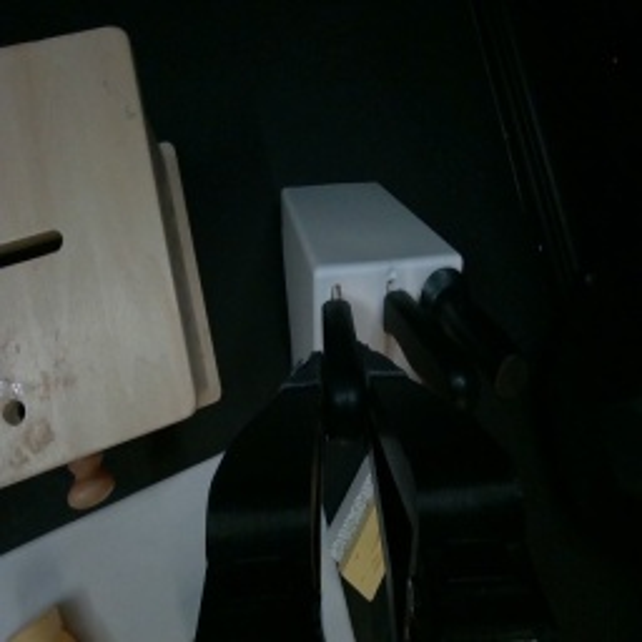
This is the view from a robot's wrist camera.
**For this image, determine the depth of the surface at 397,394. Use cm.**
10.3 centimeters

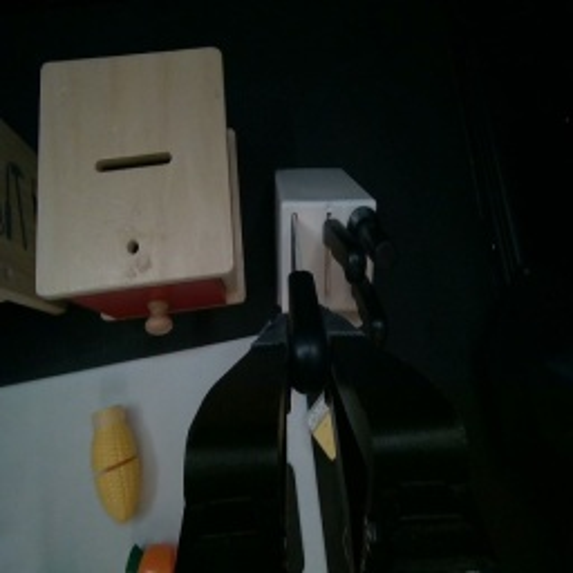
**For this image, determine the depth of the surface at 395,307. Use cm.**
38.3 centimeters

